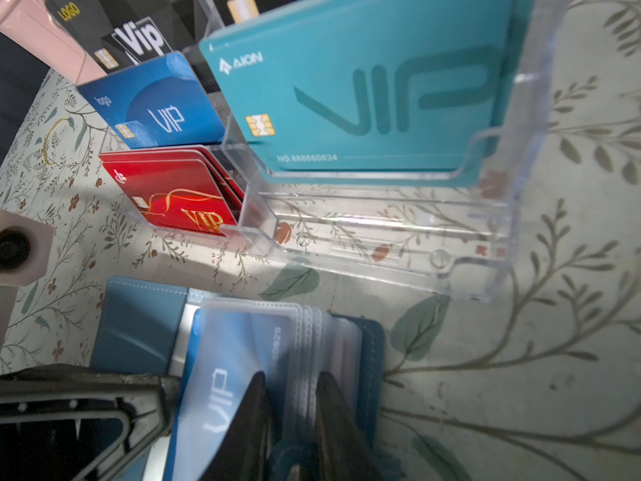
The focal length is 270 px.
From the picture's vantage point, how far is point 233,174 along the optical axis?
119mm

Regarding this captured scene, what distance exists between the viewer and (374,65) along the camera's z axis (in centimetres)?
7.5

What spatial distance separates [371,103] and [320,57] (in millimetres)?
19

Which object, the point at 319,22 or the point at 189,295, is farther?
the point at 189,295

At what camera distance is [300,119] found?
0.313 ft

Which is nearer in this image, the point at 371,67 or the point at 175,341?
the point at 371,67

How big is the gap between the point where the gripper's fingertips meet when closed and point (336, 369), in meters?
0.02

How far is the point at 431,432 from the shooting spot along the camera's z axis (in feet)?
0.33

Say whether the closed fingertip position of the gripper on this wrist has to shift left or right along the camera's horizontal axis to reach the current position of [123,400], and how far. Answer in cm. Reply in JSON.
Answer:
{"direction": "left", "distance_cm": 6.5}

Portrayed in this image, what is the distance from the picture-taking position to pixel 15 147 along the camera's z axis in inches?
14.57

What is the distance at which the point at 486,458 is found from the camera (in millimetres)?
94

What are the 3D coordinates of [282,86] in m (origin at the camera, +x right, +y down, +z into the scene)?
(-0.013, -0.048, 0.088)

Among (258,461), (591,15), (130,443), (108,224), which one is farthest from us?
(108,224)

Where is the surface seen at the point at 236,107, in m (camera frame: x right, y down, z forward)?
(-0.033, -0.048, 0.100)

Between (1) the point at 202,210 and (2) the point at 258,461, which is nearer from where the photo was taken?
(2) the point at 258,461

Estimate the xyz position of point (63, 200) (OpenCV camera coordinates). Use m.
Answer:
(-0.271, -0.039, 0.258)

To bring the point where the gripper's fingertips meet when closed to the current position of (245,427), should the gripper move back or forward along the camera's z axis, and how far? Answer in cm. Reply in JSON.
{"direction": "back", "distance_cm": 2.6}

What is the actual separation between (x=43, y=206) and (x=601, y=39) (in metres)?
0.45

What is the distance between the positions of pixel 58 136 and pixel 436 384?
0.47m

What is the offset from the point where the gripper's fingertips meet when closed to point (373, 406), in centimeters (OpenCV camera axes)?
(3.0, 0.9, 0.8)

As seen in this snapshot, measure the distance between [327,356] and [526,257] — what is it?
0.260 ft

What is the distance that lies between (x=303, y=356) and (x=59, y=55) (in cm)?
31.1

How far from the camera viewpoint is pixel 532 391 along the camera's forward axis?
0.10 metres

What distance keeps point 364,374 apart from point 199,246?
0.12 metres

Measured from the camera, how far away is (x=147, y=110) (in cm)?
12.4

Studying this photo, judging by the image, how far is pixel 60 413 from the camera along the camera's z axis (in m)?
0.09

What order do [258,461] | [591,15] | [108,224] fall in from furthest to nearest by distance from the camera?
[108,224] → [591,15] → [258,461]
